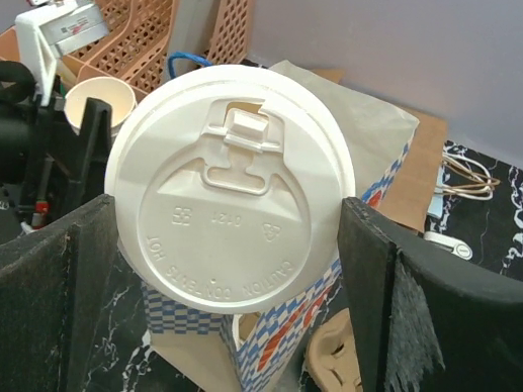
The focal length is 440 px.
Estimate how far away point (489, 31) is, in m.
0.636
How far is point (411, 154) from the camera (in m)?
0.698
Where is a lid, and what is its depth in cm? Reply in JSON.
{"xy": [230, 151], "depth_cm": 13.9}
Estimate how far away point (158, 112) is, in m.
0.134
